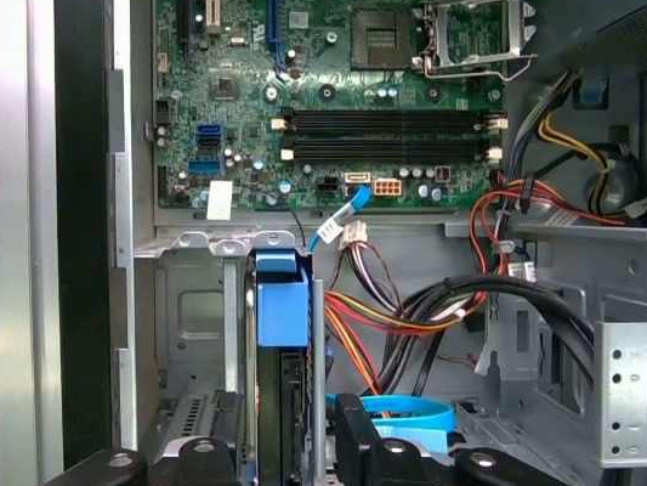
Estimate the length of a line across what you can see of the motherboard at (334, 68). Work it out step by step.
Actual span ≈ 22.4 cm
Edges: (155, 68), (482, 68)
Span in the image = 482 − 155 = 327 px
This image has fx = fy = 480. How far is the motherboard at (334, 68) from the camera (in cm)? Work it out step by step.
Depth = focal length × actual span / span in the image = 480 × 22.4 / 327 = 32.9 cm
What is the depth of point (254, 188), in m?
0.336
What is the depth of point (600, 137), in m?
0.349
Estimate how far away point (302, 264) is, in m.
0.207
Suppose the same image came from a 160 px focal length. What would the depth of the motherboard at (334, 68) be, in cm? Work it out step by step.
Depth = focal length × actual span / span in the image = 160 × 22.4 / 327 = 11.0 cm
